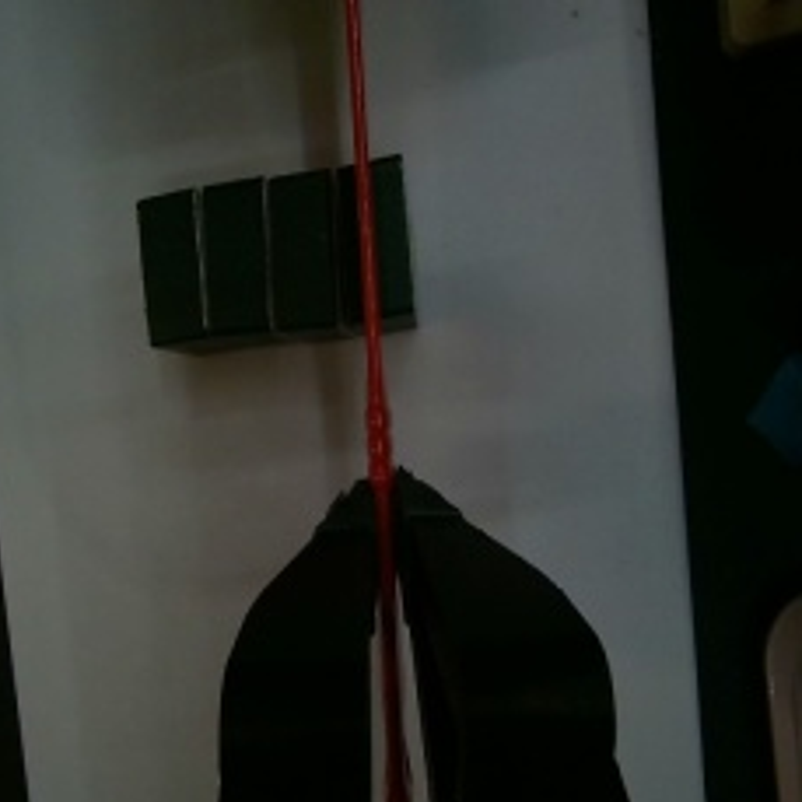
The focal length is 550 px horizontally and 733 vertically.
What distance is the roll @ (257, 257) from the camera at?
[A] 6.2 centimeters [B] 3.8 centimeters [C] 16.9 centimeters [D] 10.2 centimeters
C
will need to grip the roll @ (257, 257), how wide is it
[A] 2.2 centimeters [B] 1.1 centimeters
A
